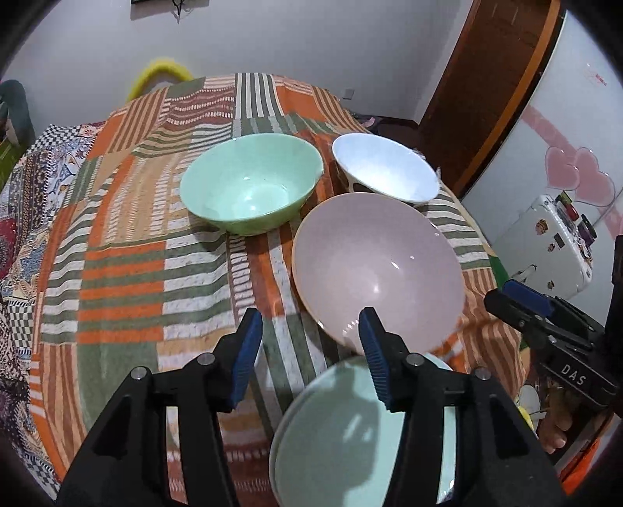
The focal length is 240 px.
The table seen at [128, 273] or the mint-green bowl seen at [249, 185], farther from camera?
The mint-green bowl.
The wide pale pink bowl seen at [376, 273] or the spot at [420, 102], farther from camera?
The spot at [420, 102].
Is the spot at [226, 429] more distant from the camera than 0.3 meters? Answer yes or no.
No.
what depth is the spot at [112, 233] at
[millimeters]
Around 213 millimeters.
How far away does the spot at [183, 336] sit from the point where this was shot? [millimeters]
Around 180 millimeters.
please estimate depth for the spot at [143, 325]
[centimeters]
Around 17.7 centimeters.
